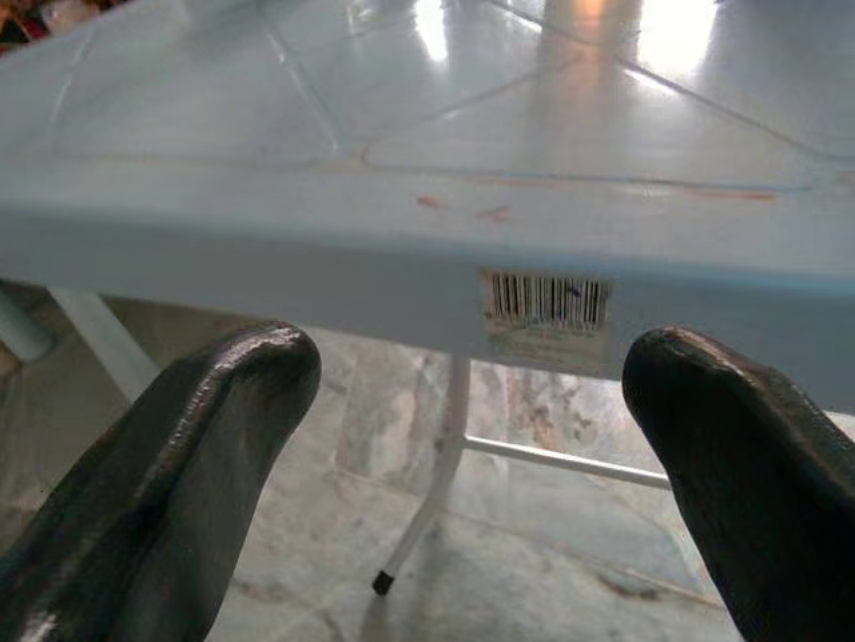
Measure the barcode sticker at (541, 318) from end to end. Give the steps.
Real size ≈ 3.1 cm
Opposite edges: (484, 314), (607, 324)
Size in pixels = √((607 - 484)² + (324 - 314)²) = 123 px
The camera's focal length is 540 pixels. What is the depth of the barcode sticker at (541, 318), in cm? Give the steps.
Distance from the camera = focal length · real size / size in pixels = 540 · 3.1 / 123 = 13.6 cm
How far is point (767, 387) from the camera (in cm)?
7.1
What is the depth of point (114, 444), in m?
0.062
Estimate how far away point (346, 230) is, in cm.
14.9
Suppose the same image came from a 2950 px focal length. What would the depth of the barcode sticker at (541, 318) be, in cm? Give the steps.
Distance from the camera = focal length · real size / size in pixels = 2950 · 3.1 / 123 = 74.3 cm
